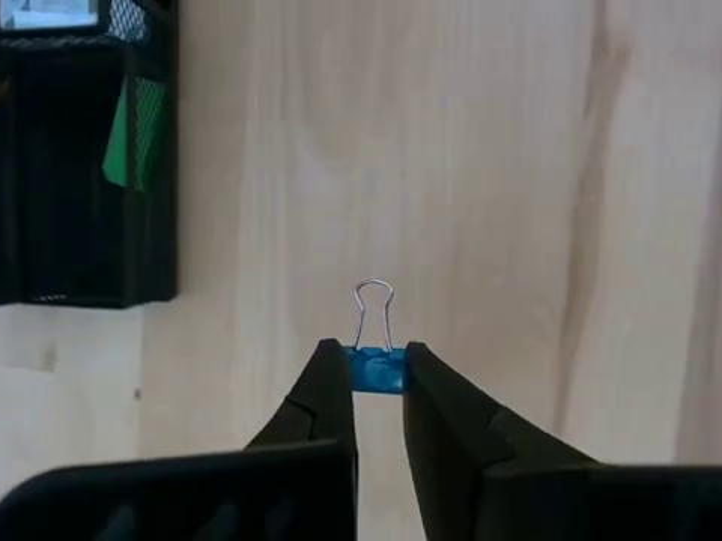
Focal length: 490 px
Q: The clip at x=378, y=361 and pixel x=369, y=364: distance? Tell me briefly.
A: About 0.3 centimeters apart.
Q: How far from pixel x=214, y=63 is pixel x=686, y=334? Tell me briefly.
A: 22.2 centimeters
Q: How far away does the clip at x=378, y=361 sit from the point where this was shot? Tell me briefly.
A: Somewhere near 9.7 centimeters.
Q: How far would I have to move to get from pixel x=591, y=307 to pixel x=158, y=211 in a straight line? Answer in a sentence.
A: It's about 18.2 centimeters.
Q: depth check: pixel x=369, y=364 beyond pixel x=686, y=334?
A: no
